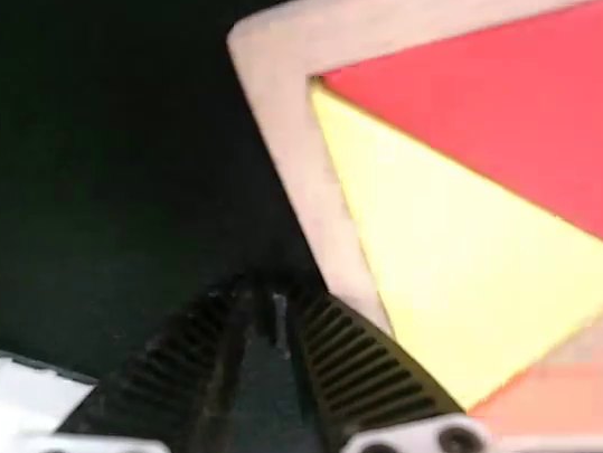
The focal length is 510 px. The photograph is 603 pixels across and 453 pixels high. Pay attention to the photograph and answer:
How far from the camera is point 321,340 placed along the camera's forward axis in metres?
0.105

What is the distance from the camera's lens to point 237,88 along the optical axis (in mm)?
95

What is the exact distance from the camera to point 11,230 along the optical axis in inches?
4.97

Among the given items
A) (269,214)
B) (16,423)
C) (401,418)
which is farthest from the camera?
(16,423)

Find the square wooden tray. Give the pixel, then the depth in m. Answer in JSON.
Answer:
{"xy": [284, 131], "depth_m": 0.094}

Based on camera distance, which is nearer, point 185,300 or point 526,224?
point 526,224

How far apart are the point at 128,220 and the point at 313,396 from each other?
6.0cm

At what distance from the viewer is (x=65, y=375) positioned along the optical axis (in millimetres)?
166

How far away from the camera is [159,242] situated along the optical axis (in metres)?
0.122

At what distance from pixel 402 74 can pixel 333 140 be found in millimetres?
17

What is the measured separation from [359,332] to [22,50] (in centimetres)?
8.6

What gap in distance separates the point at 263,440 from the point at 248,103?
125 millimetres

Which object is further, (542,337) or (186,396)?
(542,337)

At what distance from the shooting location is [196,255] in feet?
0.407

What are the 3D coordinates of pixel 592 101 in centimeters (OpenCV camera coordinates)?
(4.8, -2.1, 8.4)

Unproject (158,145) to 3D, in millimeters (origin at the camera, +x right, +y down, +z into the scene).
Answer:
(-30, -17, 105)

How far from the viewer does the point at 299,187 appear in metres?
0.101

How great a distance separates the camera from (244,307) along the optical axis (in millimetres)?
116
